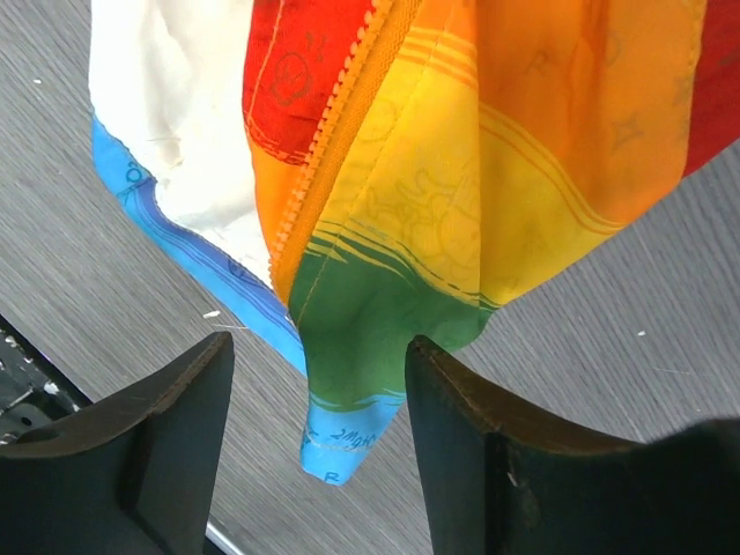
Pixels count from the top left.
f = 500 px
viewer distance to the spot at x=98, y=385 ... 243mm
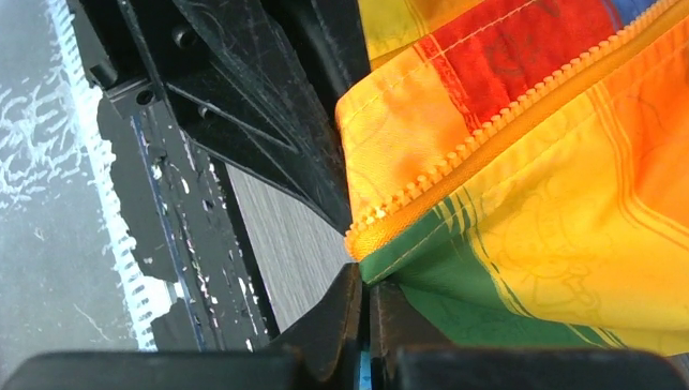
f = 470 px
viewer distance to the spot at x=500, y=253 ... 134mm
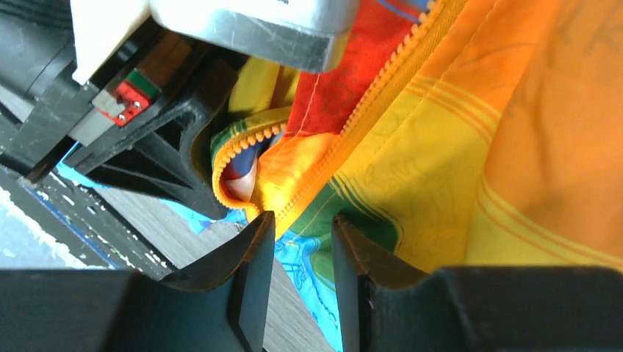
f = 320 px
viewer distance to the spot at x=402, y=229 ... 139mm
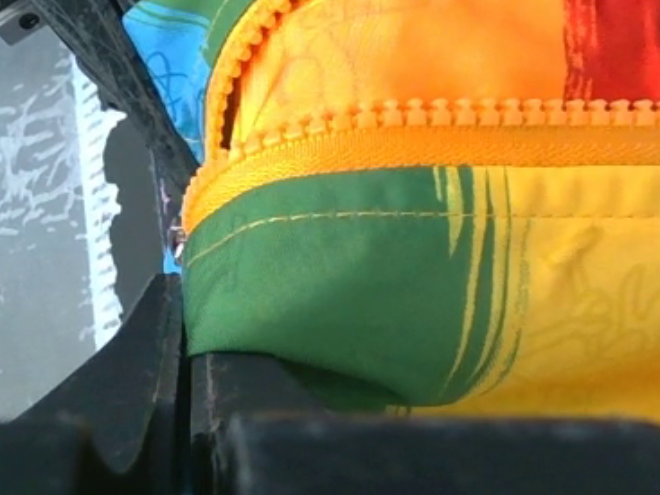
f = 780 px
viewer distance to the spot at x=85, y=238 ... 469mm
